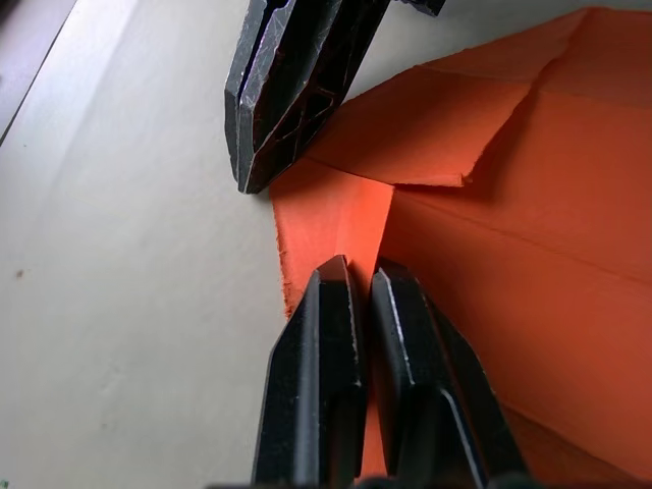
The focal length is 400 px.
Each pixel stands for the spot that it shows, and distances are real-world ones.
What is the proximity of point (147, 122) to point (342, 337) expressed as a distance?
0.457 ft

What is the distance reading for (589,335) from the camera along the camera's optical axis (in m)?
0.080

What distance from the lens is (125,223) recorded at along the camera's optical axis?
143 millimetres

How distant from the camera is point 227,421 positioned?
0.331 ft

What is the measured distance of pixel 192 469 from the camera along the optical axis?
0.099m

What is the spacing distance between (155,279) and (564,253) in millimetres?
115

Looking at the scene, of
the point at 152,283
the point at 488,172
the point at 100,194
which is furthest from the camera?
the point at 100,194

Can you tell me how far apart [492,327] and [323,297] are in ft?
0.131

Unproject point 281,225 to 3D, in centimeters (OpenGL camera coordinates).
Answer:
(-1.3, 0.5, -11.7)

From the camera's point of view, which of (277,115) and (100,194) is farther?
(100,194)

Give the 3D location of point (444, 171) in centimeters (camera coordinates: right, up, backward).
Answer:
(2.9, 1.7, -9.8)

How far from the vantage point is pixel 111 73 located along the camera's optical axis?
0.616 ft

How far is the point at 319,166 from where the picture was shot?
12.0 cm

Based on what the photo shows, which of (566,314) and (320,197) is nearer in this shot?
(566,314)

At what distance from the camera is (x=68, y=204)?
159mm

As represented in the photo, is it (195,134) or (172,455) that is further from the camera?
(195,134)

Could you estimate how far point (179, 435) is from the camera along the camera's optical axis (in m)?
0.104

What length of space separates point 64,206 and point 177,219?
0.199 ft

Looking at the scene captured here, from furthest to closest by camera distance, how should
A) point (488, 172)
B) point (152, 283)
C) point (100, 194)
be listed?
point (100, 194) > point (152, 283) > point (488, 172)

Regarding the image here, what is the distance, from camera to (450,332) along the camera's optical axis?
0.070 m

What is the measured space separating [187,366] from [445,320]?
7.4cm

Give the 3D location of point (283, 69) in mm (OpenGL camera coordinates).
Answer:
(-11, 44, -101)

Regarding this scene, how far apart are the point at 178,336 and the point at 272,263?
0.035 metres
